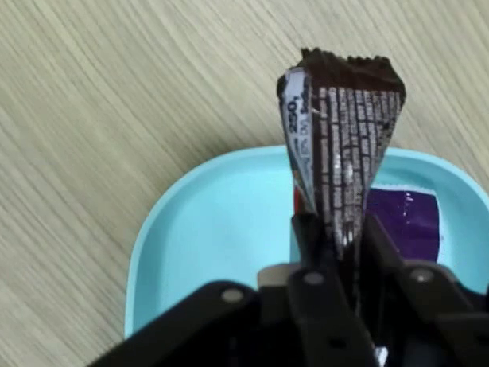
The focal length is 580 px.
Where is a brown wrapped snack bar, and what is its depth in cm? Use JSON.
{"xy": [343, 116], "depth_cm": 15.1}
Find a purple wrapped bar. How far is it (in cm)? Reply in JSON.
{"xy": [409, 221], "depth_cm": 29.1}
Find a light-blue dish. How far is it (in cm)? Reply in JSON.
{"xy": [209, 229], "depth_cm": 29.0}
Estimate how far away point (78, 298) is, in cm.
29.0
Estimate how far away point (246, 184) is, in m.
0.289
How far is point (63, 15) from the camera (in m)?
0.264
